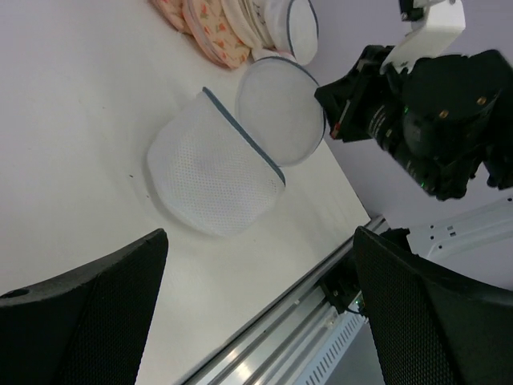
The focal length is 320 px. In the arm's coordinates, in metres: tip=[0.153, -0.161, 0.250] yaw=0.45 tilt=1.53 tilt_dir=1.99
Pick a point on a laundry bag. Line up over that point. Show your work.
Laundry bag: at (212, 177)
Going straight down, the gripper lands at: (96, 329)
Error right in the picture ≈ 0.059 m
Error up in the picture ≈ 0.165 m
Picture right, in the arm's axes = (cos(yaw), sin(yaw)) = (cos(0.45), sin(0.45)) = (0.900, 0.435)
Picture up, in the arm's axes = (-sin(yaw), cos(yaw)) = (-0.435, 0.900)
Move = error right × picture right + error up × picture up = 0.059 × (0.900, 0.435) + 0.165 × (-0.435, 0.900) = (-0.019, 0.174) m
Goal = tip + move = (0.153, -0.161) + (-0.019, 0.174) = (0.134, 0.013) m
Distance to move = √((-0.019)² + 0.174²) = 0.175 m
Lined up to begin with (within 0.02 m)? 0.175 ≥ 0.02, so no
